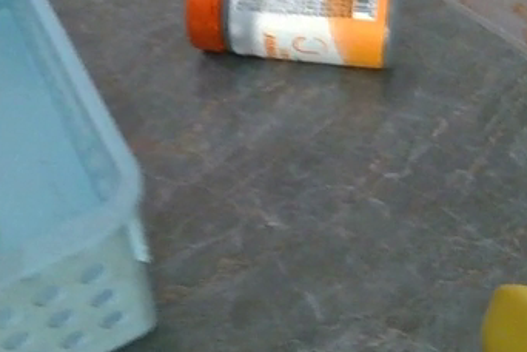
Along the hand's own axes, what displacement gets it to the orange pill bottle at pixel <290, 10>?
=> 55 mm right; 25 mm down; 220 mm forward
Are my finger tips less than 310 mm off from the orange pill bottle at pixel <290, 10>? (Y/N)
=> Y
